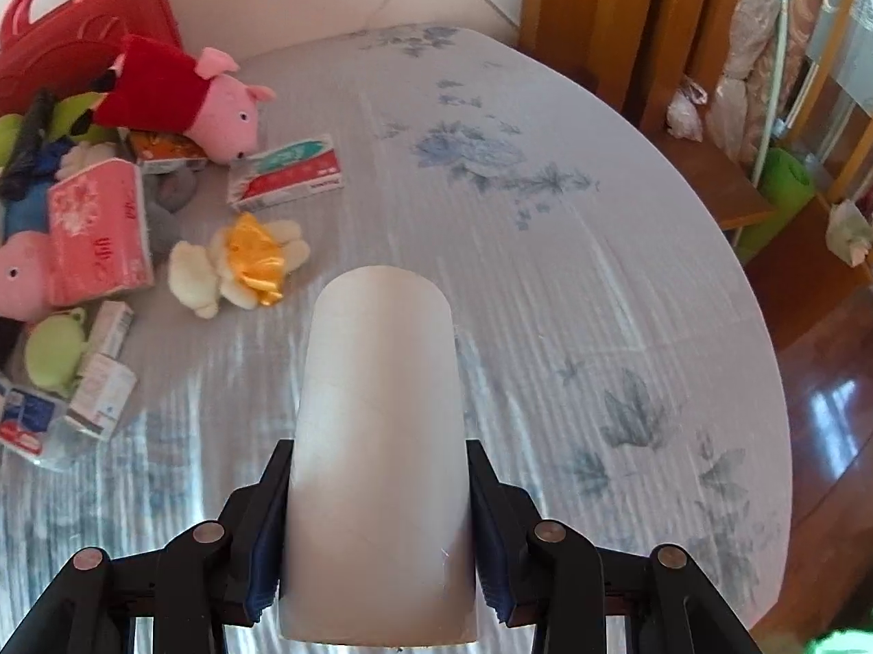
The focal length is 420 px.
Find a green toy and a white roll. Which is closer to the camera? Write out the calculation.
Green toy: at (58, 341), depth ≈ 28.2 cm
White roll: at (378, 567), depth ≈ 7.6 cm
Depths: 7.6 < 28.2
Closer to the camera: white roll
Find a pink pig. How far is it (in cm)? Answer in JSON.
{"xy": [161, 90], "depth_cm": 31.3}
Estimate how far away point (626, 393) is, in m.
0.26
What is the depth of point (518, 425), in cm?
26.2
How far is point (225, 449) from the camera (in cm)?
27.1
